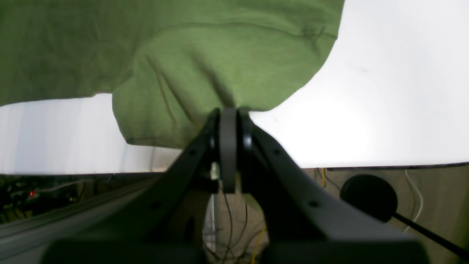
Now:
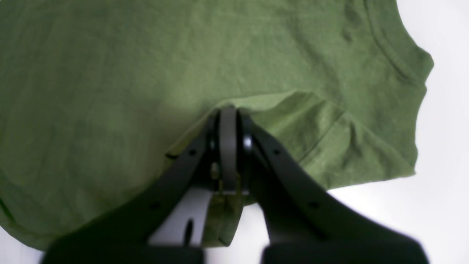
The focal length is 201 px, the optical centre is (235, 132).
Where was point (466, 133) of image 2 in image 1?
out of view
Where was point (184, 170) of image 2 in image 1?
on the gripper
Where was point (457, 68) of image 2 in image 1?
out of view
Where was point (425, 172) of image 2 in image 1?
out of view
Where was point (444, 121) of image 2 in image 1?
out of view
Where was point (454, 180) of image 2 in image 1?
out of view
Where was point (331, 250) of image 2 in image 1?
on the gripper
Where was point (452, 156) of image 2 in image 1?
out of view
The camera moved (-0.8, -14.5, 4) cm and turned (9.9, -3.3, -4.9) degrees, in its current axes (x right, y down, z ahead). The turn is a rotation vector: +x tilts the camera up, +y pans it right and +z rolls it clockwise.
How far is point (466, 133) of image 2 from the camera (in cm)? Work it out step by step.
Same point in image 1: out of view, so can't triangulate
Depth ≈ 16.3 cm
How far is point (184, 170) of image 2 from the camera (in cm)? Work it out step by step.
Same point in image 1: it moves with the camera, so can't triangulate
Depth ≈ 7.4 cm
